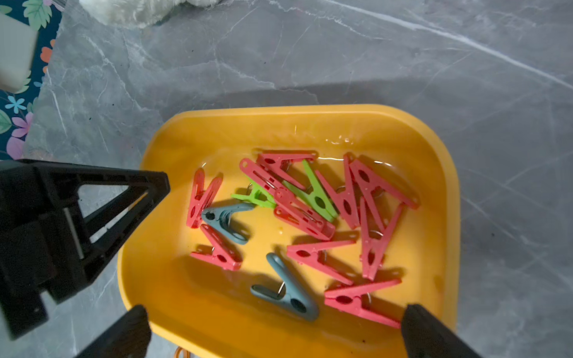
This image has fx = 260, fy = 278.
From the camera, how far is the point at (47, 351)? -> 324 millimeters, roughly.
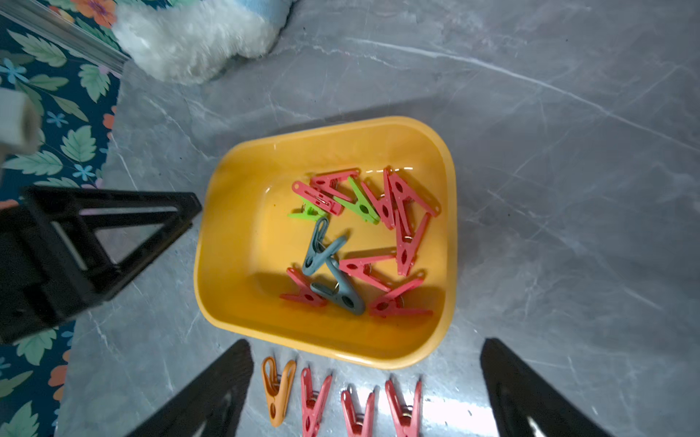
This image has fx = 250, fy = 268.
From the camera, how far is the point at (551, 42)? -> 208 millimeters, roughly.
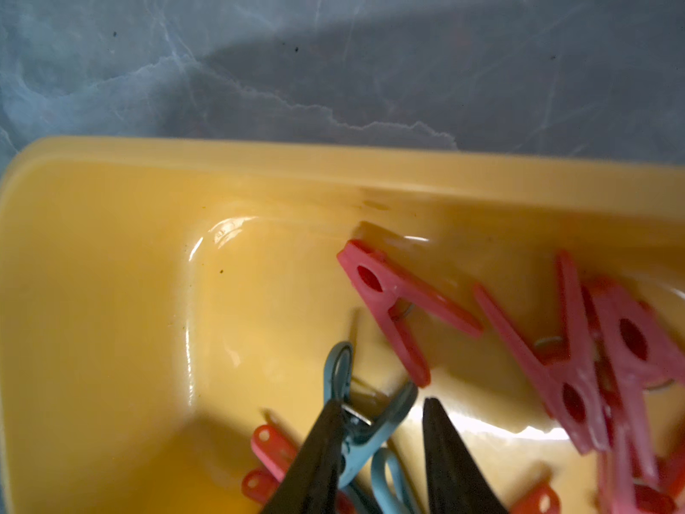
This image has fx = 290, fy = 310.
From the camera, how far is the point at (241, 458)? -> 154 millimeters, roughly.
